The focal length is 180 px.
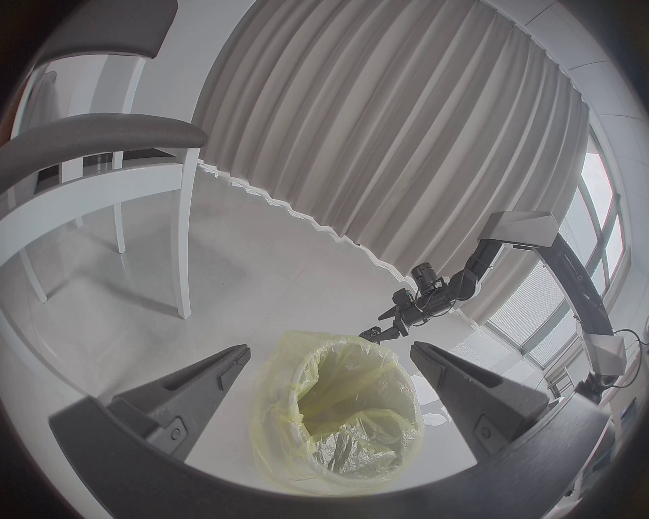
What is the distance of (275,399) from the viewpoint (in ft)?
0.573

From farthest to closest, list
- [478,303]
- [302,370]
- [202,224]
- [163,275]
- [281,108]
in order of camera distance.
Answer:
[478,303]
[281,108]
[202,224]
[163,275]
[302,370]

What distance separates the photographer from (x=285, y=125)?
1122 mm

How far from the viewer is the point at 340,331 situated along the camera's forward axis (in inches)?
24.34

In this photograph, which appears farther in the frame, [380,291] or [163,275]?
[380,291]

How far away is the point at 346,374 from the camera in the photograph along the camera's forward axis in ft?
1.004

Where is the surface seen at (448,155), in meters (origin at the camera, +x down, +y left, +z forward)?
(-0.695, -0.821, 0.900)

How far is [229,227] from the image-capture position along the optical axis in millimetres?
809

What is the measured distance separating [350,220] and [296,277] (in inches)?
27.94

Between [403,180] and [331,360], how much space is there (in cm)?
122.2

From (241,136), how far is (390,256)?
62.85 inches

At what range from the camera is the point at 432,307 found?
0.327 meters

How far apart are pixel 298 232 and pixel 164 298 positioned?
33.04 inches

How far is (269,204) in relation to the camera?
1.288 m

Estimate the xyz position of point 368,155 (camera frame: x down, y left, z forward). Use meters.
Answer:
(-0.723, -0.303, 1.076)

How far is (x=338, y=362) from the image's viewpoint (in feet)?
0.966

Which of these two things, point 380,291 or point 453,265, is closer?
point 380,291

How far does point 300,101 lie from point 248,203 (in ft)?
2.879

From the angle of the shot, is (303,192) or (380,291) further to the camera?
(303,192)

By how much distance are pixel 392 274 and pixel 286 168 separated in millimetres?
1141

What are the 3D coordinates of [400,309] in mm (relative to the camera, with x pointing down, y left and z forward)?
(113, -175, 380)

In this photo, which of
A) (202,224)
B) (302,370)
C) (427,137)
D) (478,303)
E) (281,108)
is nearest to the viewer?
(302,370)

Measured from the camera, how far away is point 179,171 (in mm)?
193
